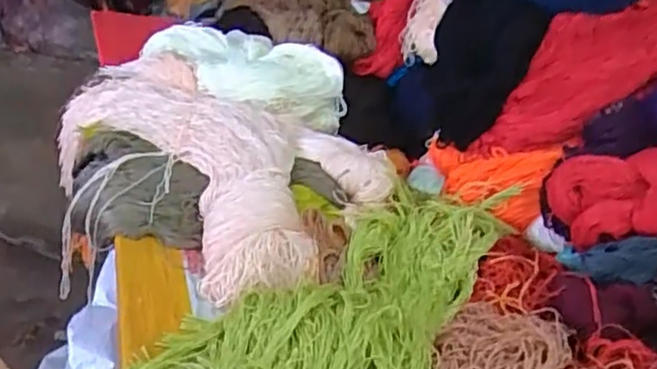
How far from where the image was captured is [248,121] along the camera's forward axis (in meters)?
0.757

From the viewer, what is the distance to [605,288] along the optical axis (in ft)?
1.824

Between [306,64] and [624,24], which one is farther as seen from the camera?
[306,64]

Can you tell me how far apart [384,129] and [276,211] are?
29.1 centimetres

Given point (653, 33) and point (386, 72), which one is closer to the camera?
point (653, 33)

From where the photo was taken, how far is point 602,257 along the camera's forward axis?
22.11 inches

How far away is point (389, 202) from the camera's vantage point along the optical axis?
71.0 cm

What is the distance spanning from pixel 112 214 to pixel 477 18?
47.7cm

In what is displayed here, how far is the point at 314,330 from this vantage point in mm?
513

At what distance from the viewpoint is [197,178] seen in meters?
0.720

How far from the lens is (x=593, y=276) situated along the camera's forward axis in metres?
0.564

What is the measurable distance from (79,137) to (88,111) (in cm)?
6.1

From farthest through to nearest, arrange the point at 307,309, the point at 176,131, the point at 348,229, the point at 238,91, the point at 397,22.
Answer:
1. the point at 397,22
2. the point at 238,91
3. the point at 176,131
4. the point at 348,229
5. the point at 307,309

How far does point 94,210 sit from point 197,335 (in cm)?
20.9

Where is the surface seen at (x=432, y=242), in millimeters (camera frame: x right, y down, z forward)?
(106, 60, 683)

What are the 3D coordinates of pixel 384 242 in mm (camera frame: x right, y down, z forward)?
(56, 58, 669)

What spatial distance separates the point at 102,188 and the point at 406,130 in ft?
1.283

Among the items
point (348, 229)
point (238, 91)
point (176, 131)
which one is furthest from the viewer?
point (238, 91)

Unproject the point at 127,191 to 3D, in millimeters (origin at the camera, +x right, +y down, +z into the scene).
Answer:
(-211, 7, 698)

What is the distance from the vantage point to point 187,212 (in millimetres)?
697

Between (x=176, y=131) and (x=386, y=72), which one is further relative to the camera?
(x=386, y=72)

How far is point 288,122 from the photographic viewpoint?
2.596 feet

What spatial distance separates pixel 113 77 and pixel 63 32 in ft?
5.169
